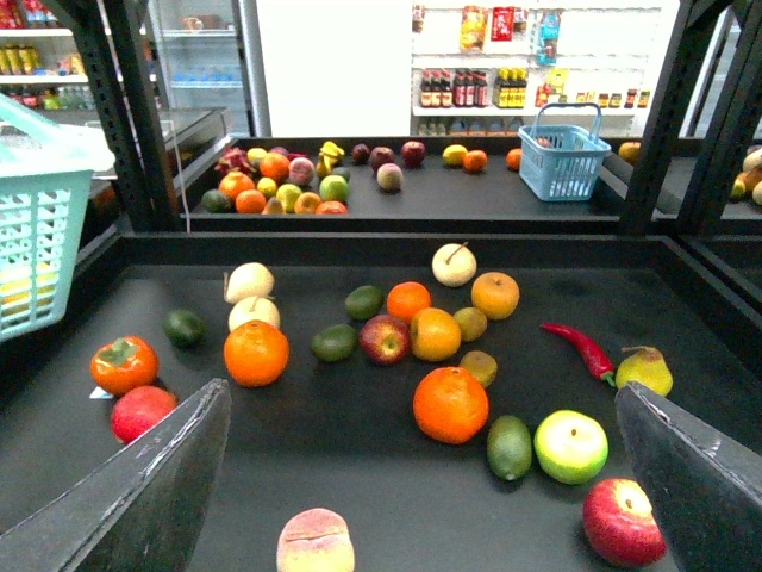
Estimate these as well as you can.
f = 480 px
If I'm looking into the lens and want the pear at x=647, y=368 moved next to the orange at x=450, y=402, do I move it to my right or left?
right
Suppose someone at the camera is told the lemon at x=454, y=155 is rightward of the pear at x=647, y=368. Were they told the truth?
no
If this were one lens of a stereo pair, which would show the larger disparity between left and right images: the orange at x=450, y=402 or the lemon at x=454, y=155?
the orange
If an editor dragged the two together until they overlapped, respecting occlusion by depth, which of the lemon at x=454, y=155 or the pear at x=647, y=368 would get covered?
the lemon
